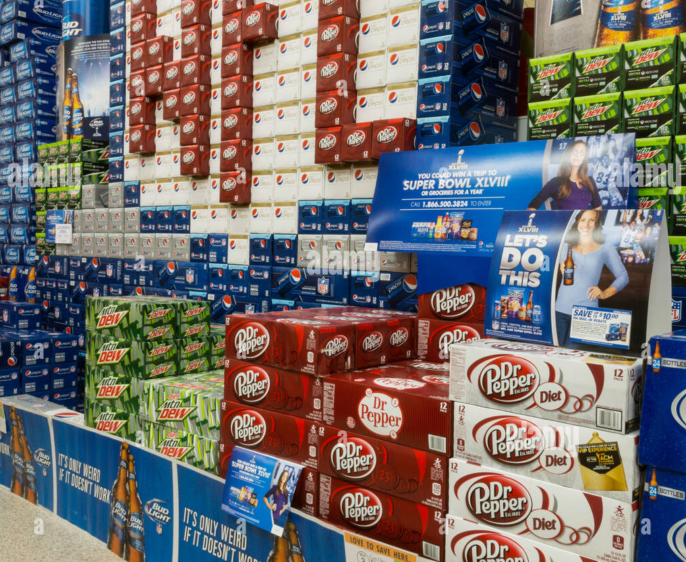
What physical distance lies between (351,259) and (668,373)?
2.22 m

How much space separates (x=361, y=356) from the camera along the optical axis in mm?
2527

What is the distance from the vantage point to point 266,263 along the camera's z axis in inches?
165

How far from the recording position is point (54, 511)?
143 inches

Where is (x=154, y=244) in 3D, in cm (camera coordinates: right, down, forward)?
(-142, -27, 504)

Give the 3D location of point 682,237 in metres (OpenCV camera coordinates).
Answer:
(1.24, -0.16, 2.44)

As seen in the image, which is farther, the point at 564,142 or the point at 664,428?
the point at 564,142

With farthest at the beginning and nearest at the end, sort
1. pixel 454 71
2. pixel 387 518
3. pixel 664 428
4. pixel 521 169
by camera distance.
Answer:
pixel 454 71 > pixel 521 169 > pixel 387 518 > pixel 664 428

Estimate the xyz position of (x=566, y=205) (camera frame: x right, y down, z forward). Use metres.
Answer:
(0.82, -0.28, 2.45)

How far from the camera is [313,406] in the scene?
235cm

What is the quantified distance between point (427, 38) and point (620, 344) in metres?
2.12

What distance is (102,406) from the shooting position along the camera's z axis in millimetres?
3553

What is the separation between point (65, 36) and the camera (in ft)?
19.9

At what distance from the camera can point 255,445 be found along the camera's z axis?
8.33 ft

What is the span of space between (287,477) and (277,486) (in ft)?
0.20

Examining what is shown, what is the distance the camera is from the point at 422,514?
206 cm

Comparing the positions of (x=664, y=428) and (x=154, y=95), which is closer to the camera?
(x=664, y=428)

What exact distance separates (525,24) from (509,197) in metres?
1.99

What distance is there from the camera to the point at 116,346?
11.6 feet

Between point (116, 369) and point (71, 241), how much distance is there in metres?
2.76

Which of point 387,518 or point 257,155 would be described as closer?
point 387,518

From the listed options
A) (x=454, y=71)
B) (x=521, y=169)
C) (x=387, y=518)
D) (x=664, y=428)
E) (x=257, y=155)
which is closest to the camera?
(x=664, y=428)

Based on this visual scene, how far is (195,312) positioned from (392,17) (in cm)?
195
